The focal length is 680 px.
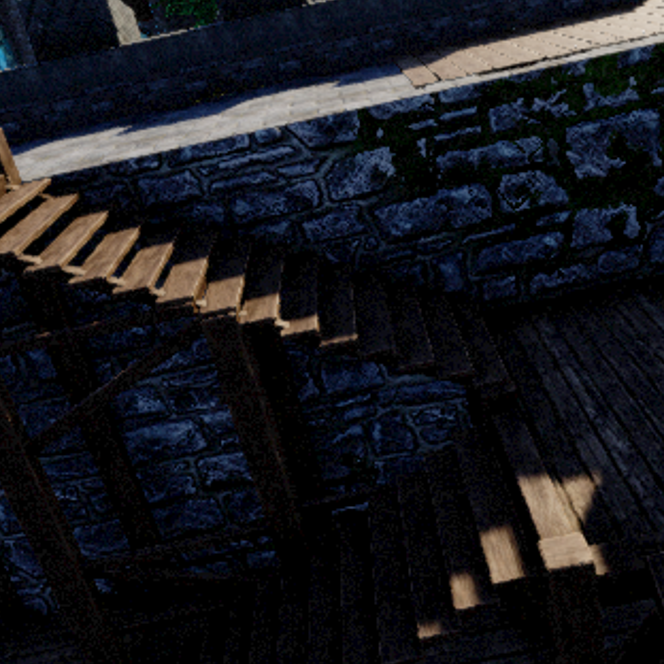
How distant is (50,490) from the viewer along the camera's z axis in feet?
24.1

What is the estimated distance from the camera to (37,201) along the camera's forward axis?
289 inches

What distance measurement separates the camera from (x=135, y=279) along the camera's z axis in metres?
6.34

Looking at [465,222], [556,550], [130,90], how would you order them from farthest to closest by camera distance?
[130,90]
[465,222]
[556,550]

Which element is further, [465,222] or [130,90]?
[130,90]

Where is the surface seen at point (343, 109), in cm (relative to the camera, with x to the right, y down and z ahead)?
(14, -255, 740)

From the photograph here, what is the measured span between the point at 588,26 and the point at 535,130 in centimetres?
262

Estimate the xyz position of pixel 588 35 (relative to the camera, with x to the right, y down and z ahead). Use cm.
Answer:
(328, -378, 796)

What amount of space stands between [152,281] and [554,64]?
16.0 feet

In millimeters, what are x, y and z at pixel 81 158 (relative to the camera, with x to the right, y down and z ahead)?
(-2976, -2124, 8088)

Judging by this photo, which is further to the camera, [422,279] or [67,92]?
[67,92]

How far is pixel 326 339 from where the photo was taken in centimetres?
653

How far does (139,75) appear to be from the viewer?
10.2 m

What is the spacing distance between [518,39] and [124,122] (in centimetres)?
592

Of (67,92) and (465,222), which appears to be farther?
(67,92)

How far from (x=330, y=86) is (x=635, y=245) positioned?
4.46 m

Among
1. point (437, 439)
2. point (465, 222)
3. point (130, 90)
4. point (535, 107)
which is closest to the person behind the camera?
point (535, 107)

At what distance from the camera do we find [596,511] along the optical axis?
18.2 ft

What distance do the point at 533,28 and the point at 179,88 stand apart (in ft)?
18.1

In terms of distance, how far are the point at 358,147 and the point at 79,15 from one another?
5706 millimetres

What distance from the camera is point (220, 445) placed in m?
9.26

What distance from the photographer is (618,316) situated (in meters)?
7.70

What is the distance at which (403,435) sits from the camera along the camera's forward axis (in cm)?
924
